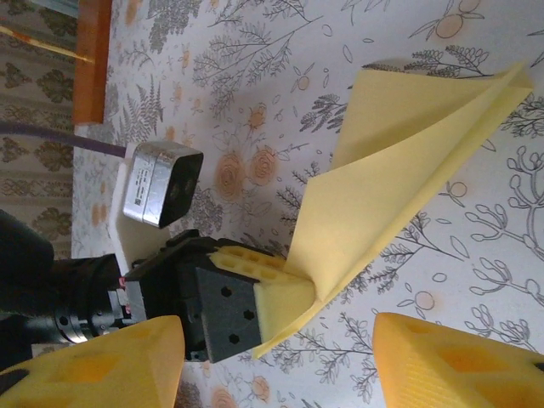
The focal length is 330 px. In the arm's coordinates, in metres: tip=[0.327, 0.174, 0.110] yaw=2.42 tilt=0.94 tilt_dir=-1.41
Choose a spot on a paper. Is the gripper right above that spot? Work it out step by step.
Paper: pixel (367, 199)
Going straight down, the gripper lands at: (423, 289)
Offset right in the image ≈ -0.016 m
Offset up in the image ≈ 0.044 m
Image right, in the arm's axes = (cos(yaw), sin(yaw)) = (cos(2.42), sin(2.42)) = (-0.751, 0.661)
Image up, in the arm's axes = (-sin(yaw), cos(yaw)) = (-0.661, -0.751)
Move = offset right * image right + offset up * image up = -0.016 * (-0.751, 0.661) + 0.044 * (-0.661, -0.751) = (-0.017, -0.044) m
Goal = tip + move = (0.327, 0.174) + (-0.017, -0.044) = (0.310, 0.130) m
Length of the move = sqrt((-0.017)^2 + (-0.044)^2) = 0.047 m
Lined up (within 0.02 m)? 0.047 >= 0.02, so no
